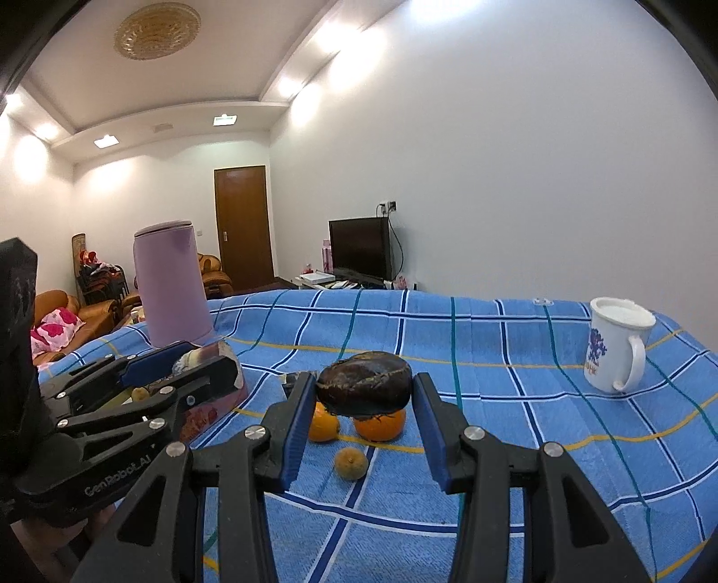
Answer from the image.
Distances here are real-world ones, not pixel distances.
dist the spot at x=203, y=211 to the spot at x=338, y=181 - 2.6 meters
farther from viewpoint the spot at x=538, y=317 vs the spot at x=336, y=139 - the spot at x=336, y=139
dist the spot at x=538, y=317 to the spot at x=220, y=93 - 4.1 meters
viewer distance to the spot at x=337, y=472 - 0.2 meters
